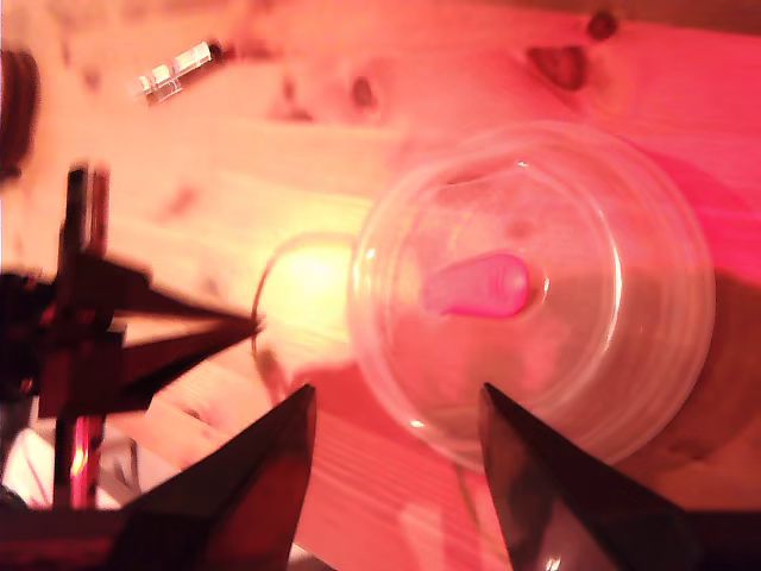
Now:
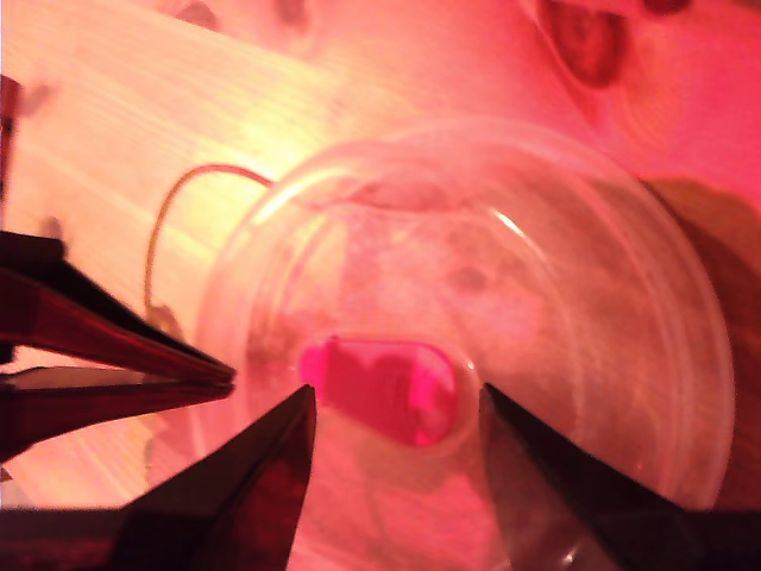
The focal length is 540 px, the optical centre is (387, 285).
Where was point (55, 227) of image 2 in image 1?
[211, 284]
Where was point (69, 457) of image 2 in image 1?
hidden
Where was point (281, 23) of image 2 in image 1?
[357, 107]
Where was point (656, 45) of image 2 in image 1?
[605, 56]
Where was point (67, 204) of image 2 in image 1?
[219, 266]
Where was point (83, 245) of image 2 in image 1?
[236, 290]
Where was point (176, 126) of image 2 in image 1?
[294, 191]
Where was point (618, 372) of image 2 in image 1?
[633, 257]
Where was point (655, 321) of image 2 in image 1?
[648, 218]
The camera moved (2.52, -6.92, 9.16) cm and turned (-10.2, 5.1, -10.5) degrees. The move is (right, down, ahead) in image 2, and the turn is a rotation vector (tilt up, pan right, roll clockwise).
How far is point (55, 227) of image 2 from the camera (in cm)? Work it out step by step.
Match in image 1: (211, 284)
Lens distortion: small
Without the rotation = (211, 284) rotated by (10.2, -5.1, 10.5) degrees = (164, 147)
Disparity in x = 164 − 55 = 109 px
Pixels from centre = 164 − 387 = -223 px
Depth = (focal length × move right − pixels from centre × move ahead) ÷ disparity = (540 × 2.52 − (-223) × 9.16) ÷ 109 = (1360.8 − (-2042.68)) ÷ 109 = 3403.48 ÷ 109 = 31.2 cm
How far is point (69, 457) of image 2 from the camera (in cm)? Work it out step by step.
Match in image 1: hidden, so can't triangulate
Depth by eye ≈ 29.5 cm
